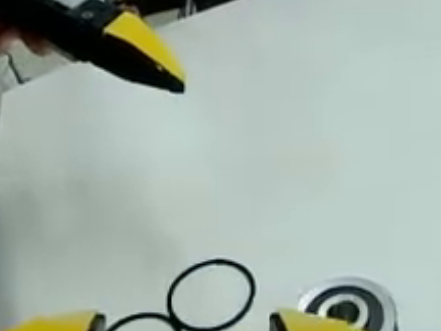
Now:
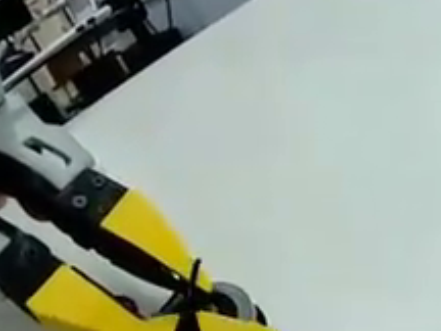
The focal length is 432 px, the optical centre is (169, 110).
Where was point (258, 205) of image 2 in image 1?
[377, 205]
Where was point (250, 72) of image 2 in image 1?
[358, 47]
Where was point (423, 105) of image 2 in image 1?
out of view
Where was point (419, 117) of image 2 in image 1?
out of view
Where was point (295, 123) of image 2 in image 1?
[411, 127]
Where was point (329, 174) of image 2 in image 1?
out of view
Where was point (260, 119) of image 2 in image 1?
[374, 107]
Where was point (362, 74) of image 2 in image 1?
out of view
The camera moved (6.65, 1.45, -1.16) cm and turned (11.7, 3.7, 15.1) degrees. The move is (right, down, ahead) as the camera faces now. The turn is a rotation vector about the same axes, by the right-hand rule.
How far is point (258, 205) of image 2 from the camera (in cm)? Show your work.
In image 1: (377, 205)
Lens distortion: too large to triangulate
Depth by eye ≈ 21.4 cm
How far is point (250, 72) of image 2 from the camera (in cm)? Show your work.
In image 1: (358, 47)
Lens distortion: too large to triangulate
Depth by eye ≈ 42.0 cm
